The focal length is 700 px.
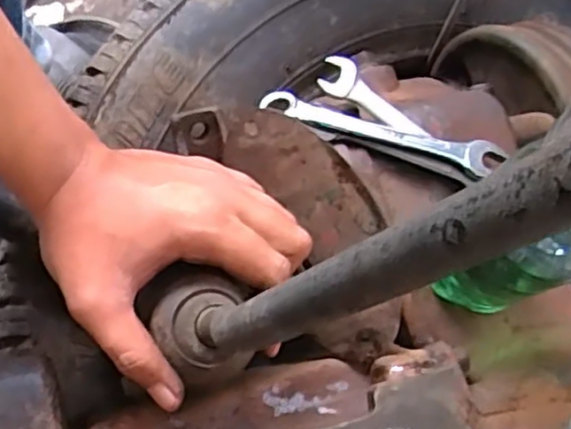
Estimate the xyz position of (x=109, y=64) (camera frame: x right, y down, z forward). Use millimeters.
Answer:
(-142, -121, 558)

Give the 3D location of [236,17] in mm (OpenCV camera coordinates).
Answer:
(-40, -160, 569)

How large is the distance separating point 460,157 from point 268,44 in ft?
0.714

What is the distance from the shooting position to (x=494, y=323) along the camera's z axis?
0.431 metres

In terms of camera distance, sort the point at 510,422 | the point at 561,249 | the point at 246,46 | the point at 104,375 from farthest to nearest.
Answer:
the point at 246,46 > the point at 104,375 > the point at 510,422 > the point at 561,249

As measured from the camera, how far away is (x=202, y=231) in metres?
0.327

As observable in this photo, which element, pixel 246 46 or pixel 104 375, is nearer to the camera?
pixel 104 375

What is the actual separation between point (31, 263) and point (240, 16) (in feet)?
0.841

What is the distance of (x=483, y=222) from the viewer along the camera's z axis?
0.435 ft

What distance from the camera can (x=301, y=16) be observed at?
588 mm

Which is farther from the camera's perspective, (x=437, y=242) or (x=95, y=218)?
(x=95, y=218)

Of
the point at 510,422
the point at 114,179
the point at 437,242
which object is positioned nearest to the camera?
the point at 437,242

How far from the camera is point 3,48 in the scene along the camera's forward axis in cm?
30.9

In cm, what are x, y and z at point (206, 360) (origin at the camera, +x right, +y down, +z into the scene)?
(-3.8, 7.0, 33.1)

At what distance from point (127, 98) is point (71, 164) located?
222 mm

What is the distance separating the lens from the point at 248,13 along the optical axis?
573 mm

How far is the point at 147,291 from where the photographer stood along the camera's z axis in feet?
1.108

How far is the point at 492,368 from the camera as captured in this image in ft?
1.344

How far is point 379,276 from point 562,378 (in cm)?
27.8

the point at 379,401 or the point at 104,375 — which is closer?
the point at 379,401

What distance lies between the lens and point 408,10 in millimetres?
611

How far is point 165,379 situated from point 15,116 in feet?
0.466

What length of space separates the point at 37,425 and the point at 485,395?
243 mm
